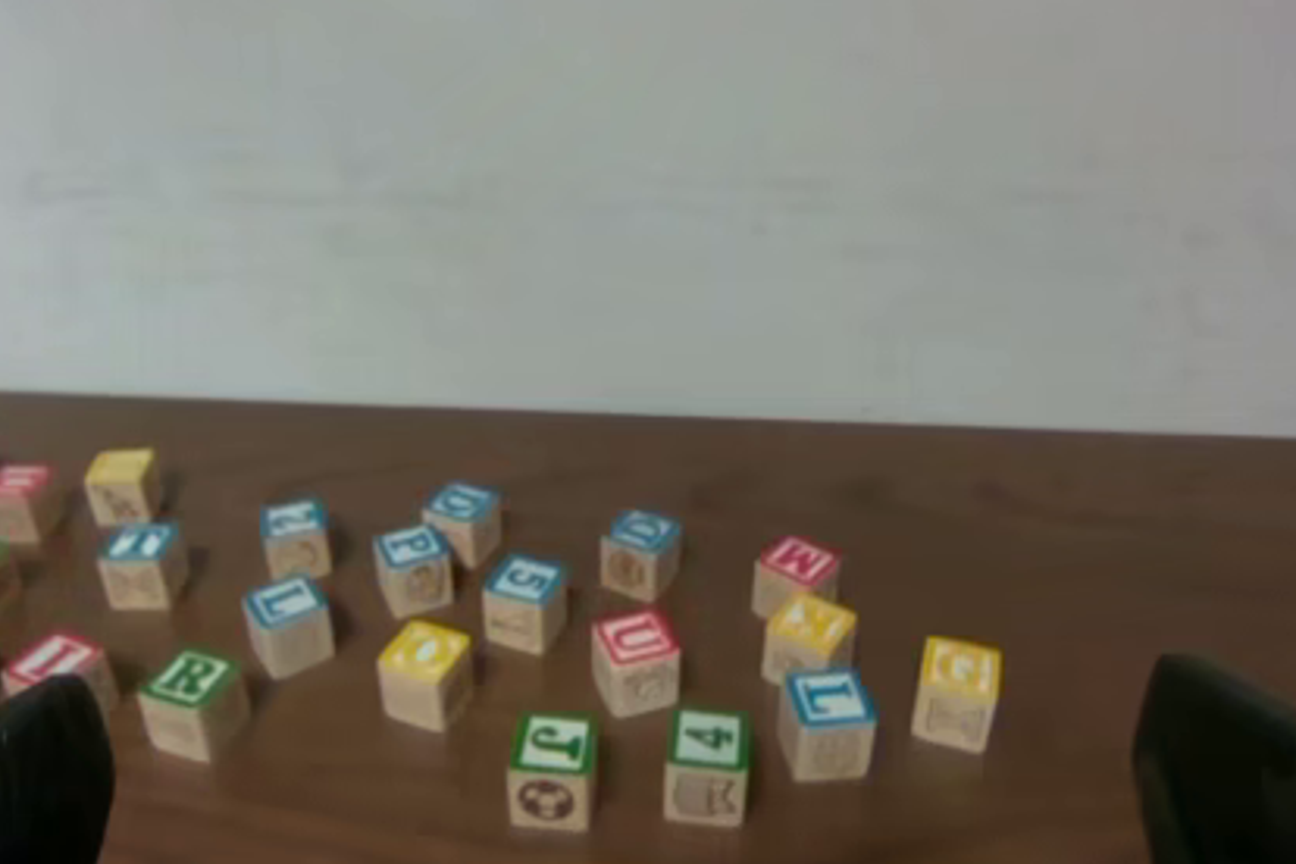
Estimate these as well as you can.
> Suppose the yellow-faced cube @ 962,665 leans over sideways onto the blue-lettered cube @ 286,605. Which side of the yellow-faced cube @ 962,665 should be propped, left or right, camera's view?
left
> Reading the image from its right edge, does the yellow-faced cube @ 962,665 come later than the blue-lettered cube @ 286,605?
no
